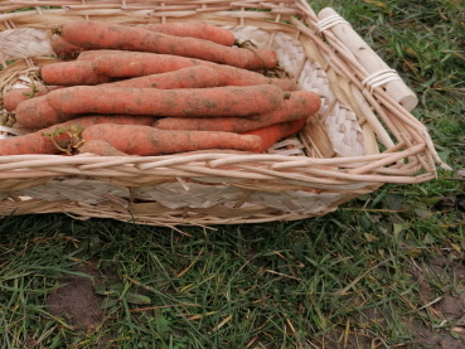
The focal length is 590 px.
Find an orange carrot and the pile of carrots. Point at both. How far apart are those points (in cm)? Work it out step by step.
Orange carrot: pixel (148, 102), depth ~ 46.7 cm
Pile of carrots: pixel (153, 95), depth ~ 46.8 cm
Gap in the image plane ~ 0.7 cm
Depth gap = 46.8 - 46.7 = 0.1 cm
Distance = sqrt(gap in the image plane**2 + depth gap**2) = sqrt(0.7**2 + 0.1**2) = 0.7 cm
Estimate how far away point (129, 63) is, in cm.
50.2
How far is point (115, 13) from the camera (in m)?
0.572
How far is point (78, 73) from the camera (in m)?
0.507
